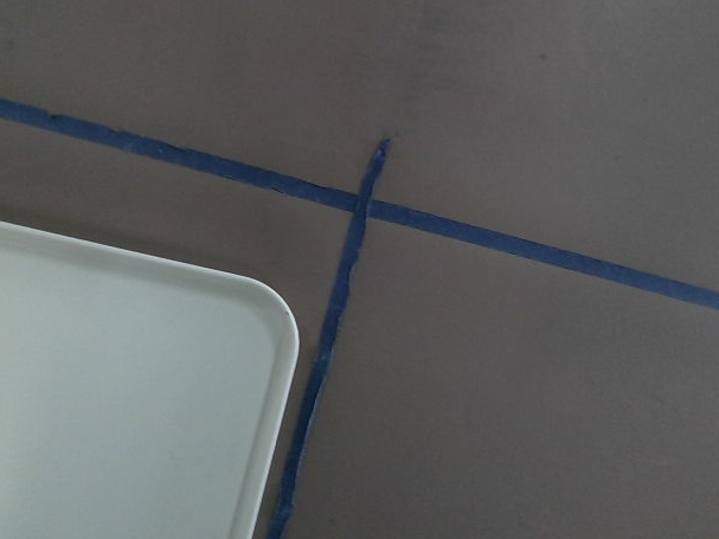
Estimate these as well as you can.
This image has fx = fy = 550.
Quick one: depth of point x=496, y=59?
31 cm
the camera and point x=464, y=489 less than 13 cm apart?
no
Distance from camera to point x=672, y=82: does it exceed 60 cm?
no
